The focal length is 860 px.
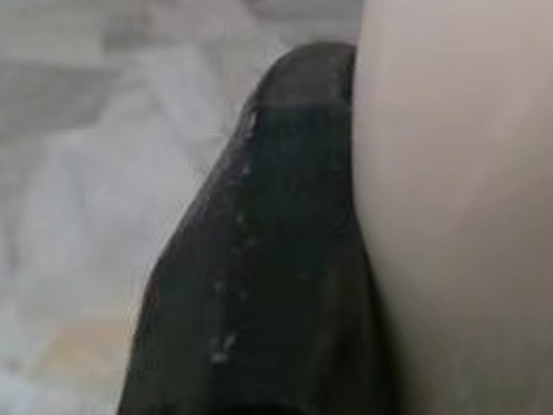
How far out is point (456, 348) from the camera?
0.201 feet

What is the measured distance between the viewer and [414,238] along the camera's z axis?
0.189 ft

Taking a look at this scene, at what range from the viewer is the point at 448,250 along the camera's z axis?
0.187 ft

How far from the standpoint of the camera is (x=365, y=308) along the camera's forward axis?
0.190ft

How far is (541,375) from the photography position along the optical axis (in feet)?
0.21

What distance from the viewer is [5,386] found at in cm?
108.1

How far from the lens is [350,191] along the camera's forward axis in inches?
2.42

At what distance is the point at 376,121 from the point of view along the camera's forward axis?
0.06 m

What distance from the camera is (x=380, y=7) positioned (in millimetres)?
57
